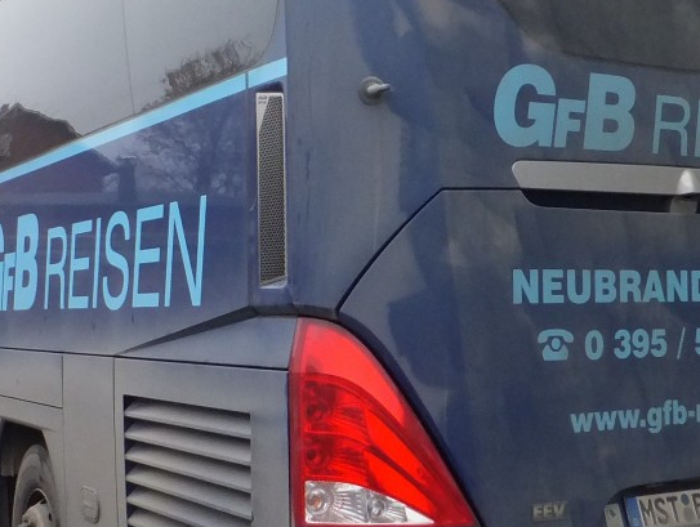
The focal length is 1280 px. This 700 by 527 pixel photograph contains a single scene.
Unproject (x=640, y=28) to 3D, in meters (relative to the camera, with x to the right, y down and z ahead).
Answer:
(0.90, -0.73, 3.92)

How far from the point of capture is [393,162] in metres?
3.54

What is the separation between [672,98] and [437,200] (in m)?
0.93

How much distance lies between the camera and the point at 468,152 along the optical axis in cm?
359

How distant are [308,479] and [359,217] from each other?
28.8 inches

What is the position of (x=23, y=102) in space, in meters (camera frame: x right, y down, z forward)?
(-1.59, -0.79, 6.33)

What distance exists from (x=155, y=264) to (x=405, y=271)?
1.24 m

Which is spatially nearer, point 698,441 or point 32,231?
point 698,441

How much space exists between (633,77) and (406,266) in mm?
979

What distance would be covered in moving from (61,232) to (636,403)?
270 centimetres

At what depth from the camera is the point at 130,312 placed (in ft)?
15.3

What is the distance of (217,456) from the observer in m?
3.96

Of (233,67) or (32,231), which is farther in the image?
(32,231)

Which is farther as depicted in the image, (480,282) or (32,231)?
(32,231)

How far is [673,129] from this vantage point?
13.0 ft

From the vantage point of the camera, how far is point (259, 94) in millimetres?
3751

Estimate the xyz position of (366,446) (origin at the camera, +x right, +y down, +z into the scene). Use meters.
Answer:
(0.05, 0.50, 3.52)

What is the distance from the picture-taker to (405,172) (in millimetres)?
3543

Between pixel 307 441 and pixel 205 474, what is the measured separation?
0.61 meters

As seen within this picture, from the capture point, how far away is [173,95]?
4.42 metres

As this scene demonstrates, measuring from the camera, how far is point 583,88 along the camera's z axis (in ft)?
12.4
